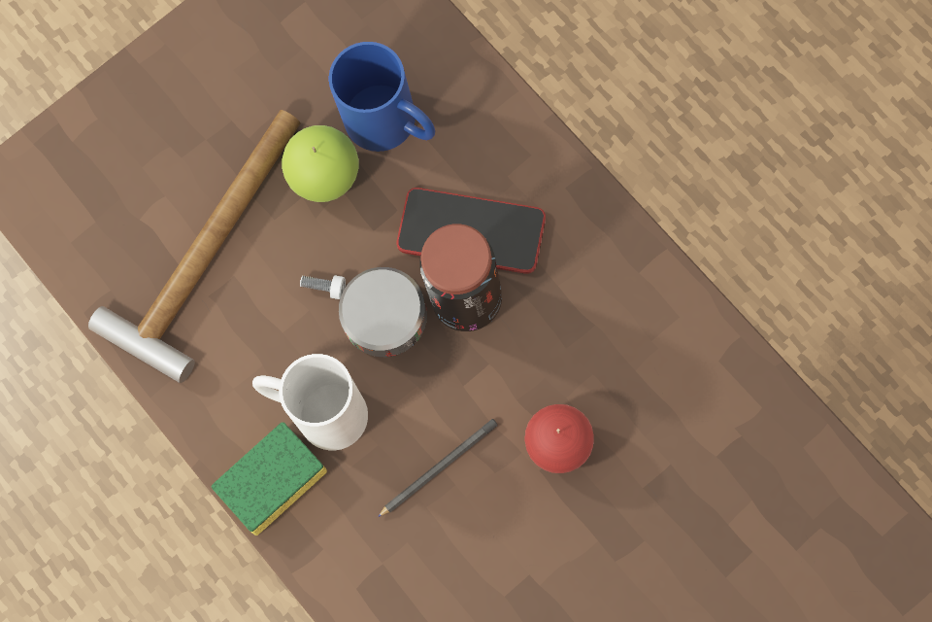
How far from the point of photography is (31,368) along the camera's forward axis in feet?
8.588

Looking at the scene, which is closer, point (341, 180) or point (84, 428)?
point (341, 180)

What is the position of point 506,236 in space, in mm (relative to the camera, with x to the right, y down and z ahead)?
(40, -74, 1850)

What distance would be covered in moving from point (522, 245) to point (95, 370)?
0.969 metres

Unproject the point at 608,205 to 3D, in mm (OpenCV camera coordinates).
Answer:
(143, -106, 1860)

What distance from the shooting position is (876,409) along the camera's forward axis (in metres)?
2.513

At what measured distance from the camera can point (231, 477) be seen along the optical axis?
1.782 meters

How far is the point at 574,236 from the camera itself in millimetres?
1854

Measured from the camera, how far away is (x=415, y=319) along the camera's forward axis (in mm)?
1807

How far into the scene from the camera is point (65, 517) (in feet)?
8.387

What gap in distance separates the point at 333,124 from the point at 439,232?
0.250 m

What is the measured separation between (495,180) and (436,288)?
0.674 feet

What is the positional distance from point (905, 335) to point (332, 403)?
1.026 meters

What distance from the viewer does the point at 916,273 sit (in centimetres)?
255.9

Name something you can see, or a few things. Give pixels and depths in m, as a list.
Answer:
- mug [319,400]: 1.824 m
- bolt [325,285]: 1.843 m

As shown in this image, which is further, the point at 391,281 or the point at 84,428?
the point at 84,428

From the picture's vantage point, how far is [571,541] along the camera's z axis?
1.773 meters
